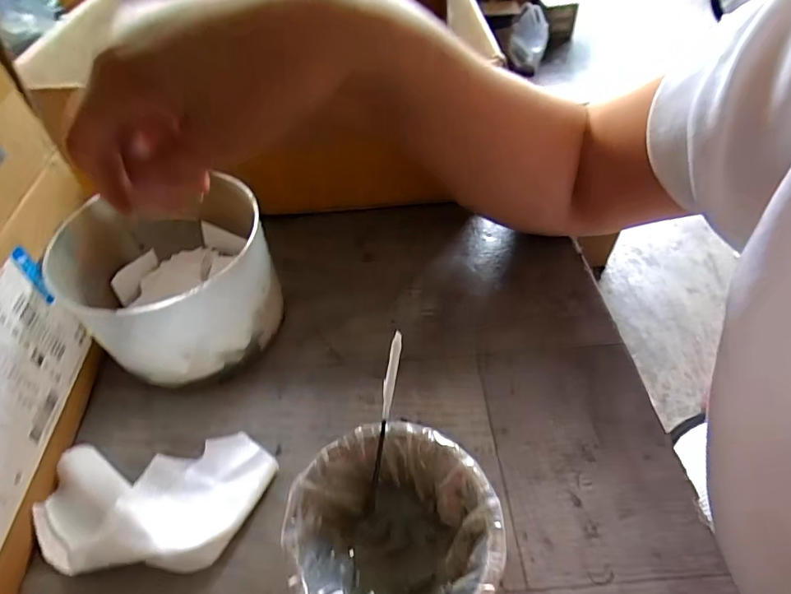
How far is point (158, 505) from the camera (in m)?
0.222
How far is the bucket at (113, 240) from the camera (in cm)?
29.0
